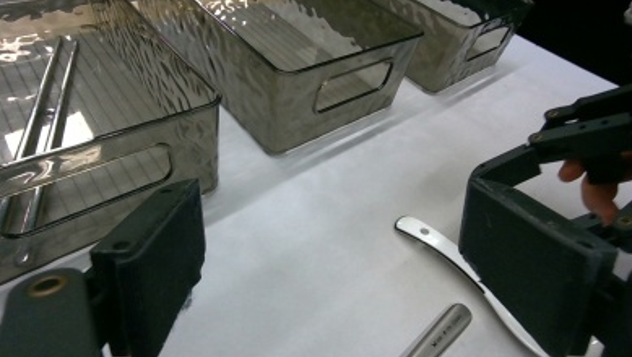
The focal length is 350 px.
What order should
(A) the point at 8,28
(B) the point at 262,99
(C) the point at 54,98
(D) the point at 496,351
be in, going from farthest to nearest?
(A) the point at 8,28
(C) the point at 54,98
(B) the point at 262,99
(D) the point at 496,351

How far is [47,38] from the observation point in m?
0.32

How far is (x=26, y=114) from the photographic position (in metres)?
0.26

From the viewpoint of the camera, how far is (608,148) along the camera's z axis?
7.91 inches

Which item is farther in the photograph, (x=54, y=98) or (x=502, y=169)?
(x=54, y=98)

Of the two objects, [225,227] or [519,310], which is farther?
[225,227]

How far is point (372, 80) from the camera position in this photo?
35.8 cm

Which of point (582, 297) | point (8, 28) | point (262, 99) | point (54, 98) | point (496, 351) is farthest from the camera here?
point (8, 28)

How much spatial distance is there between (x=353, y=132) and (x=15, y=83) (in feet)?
0.93

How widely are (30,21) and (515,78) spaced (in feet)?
1.74

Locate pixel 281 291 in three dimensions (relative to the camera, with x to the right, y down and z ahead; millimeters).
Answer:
(-20, 66, 208)

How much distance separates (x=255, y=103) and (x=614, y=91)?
22.4 centimetres

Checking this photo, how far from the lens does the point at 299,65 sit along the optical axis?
36.6cm

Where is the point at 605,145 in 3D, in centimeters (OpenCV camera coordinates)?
(16.2, -1.9, 20.1)

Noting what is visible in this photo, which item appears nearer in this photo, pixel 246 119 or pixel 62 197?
pixel 62 197

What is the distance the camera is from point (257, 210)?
0.794 feet

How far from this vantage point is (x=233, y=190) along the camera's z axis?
24.8cm

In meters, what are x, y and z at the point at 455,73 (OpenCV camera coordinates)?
(0.149, -0.112, 0.379)

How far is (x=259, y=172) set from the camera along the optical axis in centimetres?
26.4

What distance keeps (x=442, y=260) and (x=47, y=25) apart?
0.41 metres

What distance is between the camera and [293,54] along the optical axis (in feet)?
1.25

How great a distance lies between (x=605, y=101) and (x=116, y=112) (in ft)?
1.10
